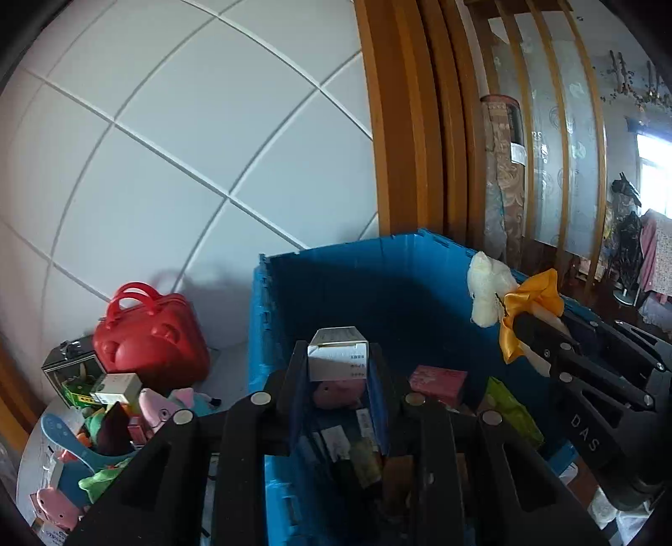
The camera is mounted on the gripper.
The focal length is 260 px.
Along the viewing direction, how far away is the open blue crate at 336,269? 56.4 cm
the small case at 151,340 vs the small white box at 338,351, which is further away the small case
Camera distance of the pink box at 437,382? 43.9 cm
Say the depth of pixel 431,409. 7.0 cm
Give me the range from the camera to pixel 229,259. 65.2 cm
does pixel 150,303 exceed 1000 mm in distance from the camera no
